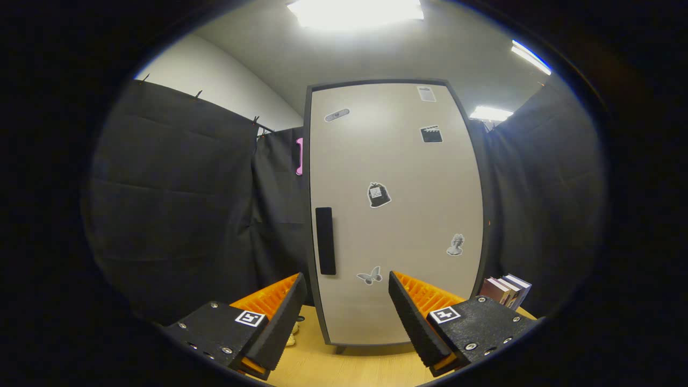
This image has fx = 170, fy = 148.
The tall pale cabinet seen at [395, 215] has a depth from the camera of 30.5 centimetres.
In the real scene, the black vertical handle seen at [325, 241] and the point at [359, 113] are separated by 31.0 centimetres, point to point.
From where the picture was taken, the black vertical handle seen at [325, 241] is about 30.7 centimetres away.
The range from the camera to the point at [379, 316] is 28.0 centimetres.
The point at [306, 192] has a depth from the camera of 33.1 centimetres.
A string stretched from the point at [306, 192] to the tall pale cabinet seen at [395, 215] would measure 17.6 centimetres.
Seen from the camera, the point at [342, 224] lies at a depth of 31.6 centimetres.
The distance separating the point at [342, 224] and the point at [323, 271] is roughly 11.2 centimetres.
